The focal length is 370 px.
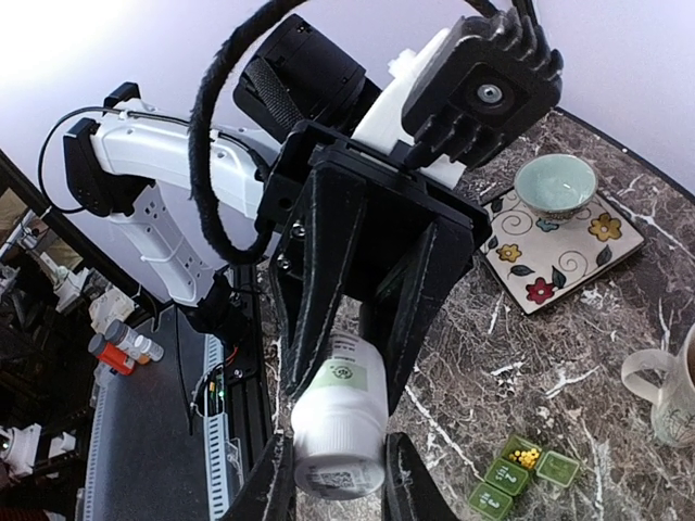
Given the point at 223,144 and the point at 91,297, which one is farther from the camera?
the point at 91,297

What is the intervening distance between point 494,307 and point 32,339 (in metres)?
3.84

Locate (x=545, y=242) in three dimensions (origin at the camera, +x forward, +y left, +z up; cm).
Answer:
(45.9, -28.8, 2.6)

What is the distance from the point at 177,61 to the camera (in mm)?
520

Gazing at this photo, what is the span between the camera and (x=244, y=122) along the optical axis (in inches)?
24.48

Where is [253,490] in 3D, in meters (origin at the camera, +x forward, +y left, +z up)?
(0.066, 0.017, -0.047)

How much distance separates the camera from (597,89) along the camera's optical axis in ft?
1.66

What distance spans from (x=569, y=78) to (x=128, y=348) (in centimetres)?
103.9

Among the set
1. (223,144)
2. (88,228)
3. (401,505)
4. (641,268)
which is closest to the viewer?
(401,505)

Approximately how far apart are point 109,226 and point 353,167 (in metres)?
0.72

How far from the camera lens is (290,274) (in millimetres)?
156

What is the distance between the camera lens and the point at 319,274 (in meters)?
0.12

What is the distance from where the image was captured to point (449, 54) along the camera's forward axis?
0.09m

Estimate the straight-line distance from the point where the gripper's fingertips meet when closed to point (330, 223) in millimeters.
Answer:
72

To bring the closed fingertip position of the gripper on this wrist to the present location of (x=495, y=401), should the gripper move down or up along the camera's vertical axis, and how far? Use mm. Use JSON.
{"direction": "down", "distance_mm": 106}

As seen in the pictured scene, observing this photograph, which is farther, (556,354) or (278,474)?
(556,354)

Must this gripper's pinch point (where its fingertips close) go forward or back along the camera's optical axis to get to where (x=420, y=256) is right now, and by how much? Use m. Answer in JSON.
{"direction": "forward", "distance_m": 0.040}

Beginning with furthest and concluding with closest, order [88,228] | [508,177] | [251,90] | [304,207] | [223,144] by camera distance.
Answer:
1. [88,228]
2. [508,177]
3. [223,144]
4. [251,90]
5. [304,207]

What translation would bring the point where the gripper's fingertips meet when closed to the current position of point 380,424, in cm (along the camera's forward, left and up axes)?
(0.0, -1.1, 0.8)

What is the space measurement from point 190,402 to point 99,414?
320mm

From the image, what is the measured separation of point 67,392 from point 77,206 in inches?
105.21

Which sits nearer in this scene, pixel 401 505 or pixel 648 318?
pixel 401 505

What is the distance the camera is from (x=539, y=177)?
474 mm

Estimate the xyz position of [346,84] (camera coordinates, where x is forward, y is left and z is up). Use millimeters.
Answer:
(201, -6, 103)

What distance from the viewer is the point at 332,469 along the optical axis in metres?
0.08

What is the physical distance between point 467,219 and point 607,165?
0.54m

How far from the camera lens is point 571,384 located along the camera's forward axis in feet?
1.11
